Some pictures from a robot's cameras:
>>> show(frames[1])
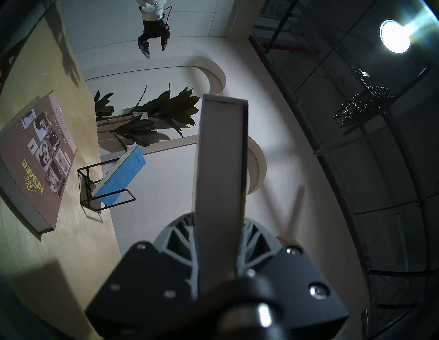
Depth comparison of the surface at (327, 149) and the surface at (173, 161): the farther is the surface at (327, 149).
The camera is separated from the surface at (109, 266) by 0.48m.
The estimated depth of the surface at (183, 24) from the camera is 2.11m.
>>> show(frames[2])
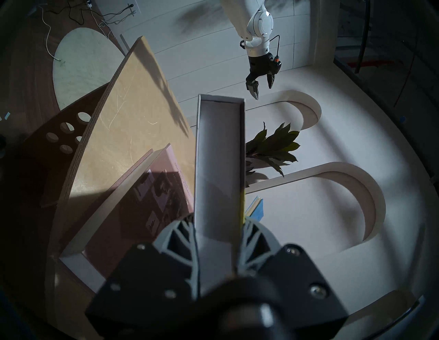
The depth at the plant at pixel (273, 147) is 1.46m.
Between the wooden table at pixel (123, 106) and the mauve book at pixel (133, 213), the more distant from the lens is the wooden table.
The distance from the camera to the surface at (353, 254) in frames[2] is 1.12m.
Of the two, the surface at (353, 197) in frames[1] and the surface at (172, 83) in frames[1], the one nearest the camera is the surface at (172, 83) in frames[1].
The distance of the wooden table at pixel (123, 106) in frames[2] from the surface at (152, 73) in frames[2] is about 0.27m.
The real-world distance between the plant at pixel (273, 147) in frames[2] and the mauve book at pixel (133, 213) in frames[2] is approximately 1.44m.
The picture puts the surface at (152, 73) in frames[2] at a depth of 0.47m.
